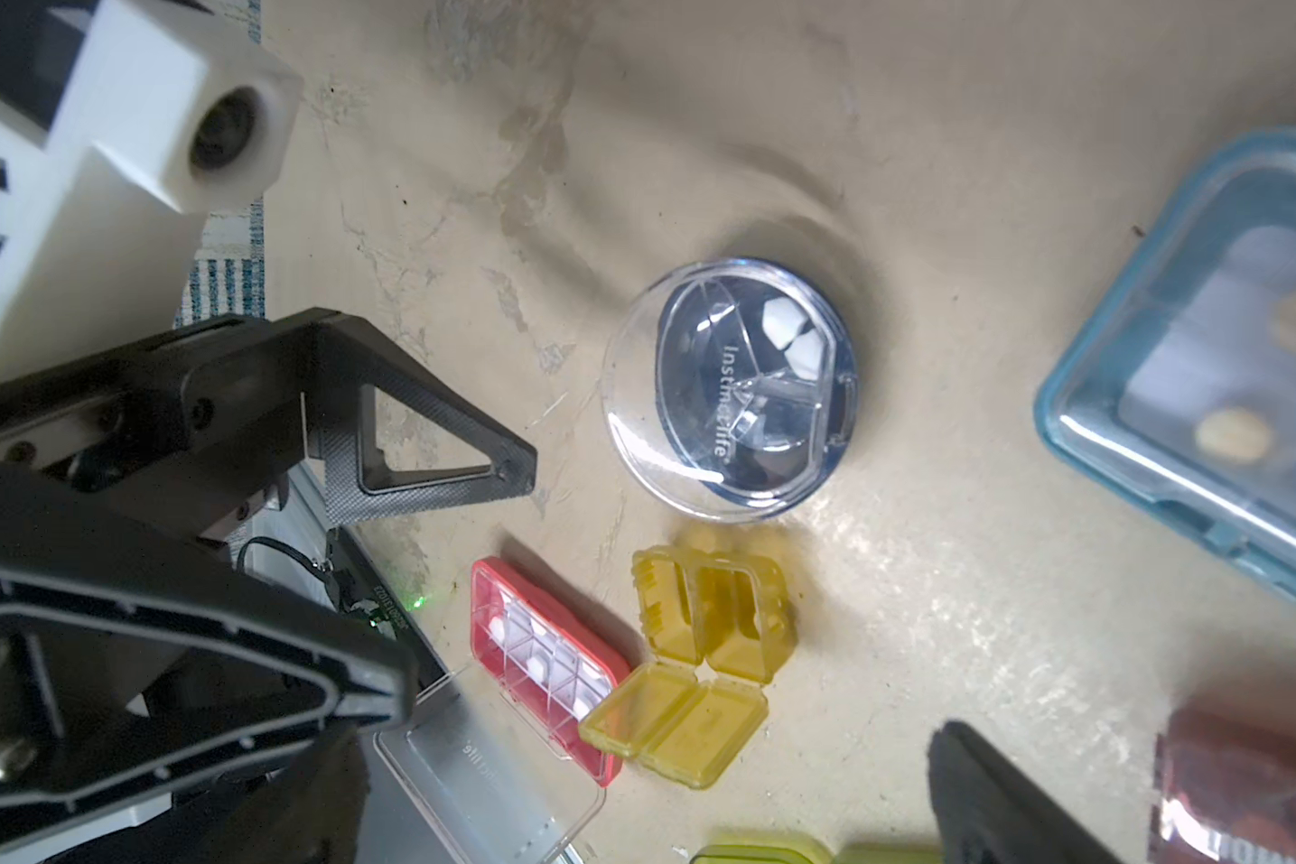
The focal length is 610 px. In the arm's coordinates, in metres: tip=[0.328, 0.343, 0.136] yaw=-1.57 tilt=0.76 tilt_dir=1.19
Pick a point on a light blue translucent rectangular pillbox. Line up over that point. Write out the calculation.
Light blue translucent rectangular pillbox: pixel (1295, 410)
Where the gripper would land: (917, 535)
Offset right in the image: about 0.072 m
Offset up in the image: about 0.047 m
Image right, in the arm's axes = (cos(yaw), sin(yaw)) = (cos(-1.57), sin(-1.57)) = (0.001, -1.000)
Image up, in the arm's axes = (-sin(yaw), cos(yaw)) = (1.000, 0.001)
Move = offset right * image right + offset up * image up = 0.072 * (0.001, -1.000) + 0.047 * (1.000, 0.001) = (0.047, -0.072) m
New position = tip + move = (0.328, 0.343) + (0.047, -0.072) = (0.375, 0.271) m
Length of the move = sqrt(0.047^2 + (-0.072)^2) = 0.086 m
Lined up to begin with (within 0.02 m)? 0.086 >= 0.02, so no
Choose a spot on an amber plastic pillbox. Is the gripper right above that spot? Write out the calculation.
Amber plastic pillbox: pixel (695, 661)
Where the gripper would land: (917, 535)
Offset right in the image: about -0.066 m
Offset up in the image: about -0.058 m
Image right, in the arm's axes = (cos(yaw), sin(yaw)) = (cos(-1.57), sin(-1.57)) = (0.001, -1.000)
Image up, in the arm's axes = (-sin(yaw), cos(yaw)) = (1.000, 0.001)
Move = offset right * image right + offset up * image up = -0.066 * (0.001, -1.000) + (-0.058) * (1.000, 0.001) = (-0.058, 0.066) m
New position = tip + move = (0.328, 0.343) + (-0.058, 0.066) = (0.270, 0.409) m
Length of the move = sqrt((-0.058)^2 + 0.066^2) = 0.088 m
Lined up (within 0.02 m)? 0.088 >= 0.02, so no
